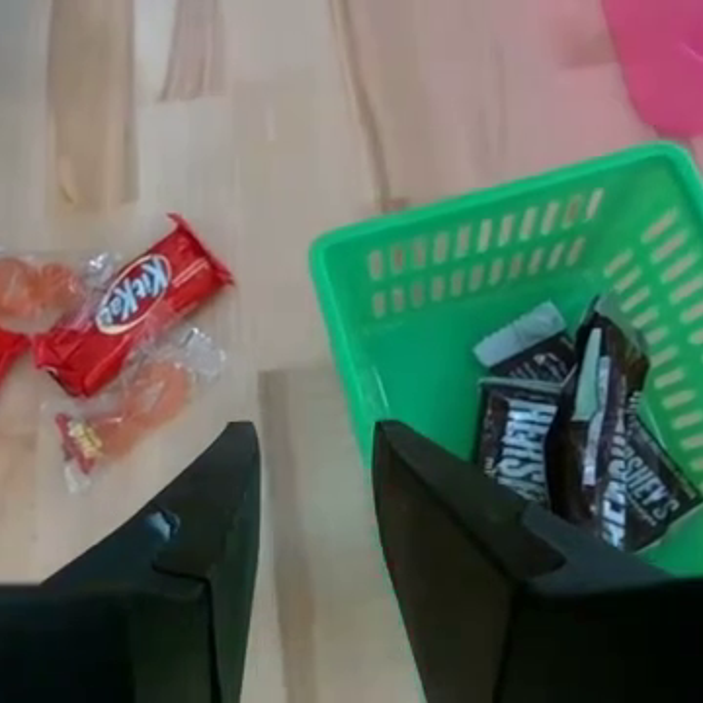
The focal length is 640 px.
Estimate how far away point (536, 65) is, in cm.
26.1
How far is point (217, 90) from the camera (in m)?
0.281
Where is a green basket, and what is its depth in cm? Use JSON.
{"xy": [432, 272], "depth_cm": 21.2}
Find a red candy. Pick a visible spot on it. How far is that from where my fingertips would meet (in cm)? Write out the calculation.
Where the fingertips would meet: pixel (332, 457), depth ≈ 10.9 cm
Red candy: pixel (176, 276), depth ≈ 24.2 cm
Forward = object depth - fingertip depth = 24.2 - 10.9 = 13.3 cm
Right of the fingertips ≈ -4.6 cm
Down from the fingertips ≈ -4.6 cm
Distance = √(forward² + right² + down²) = √(13.3² + (-4.6)² + (-4.6)²) = 14.8 cm
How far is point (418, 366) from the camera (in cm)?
22.8
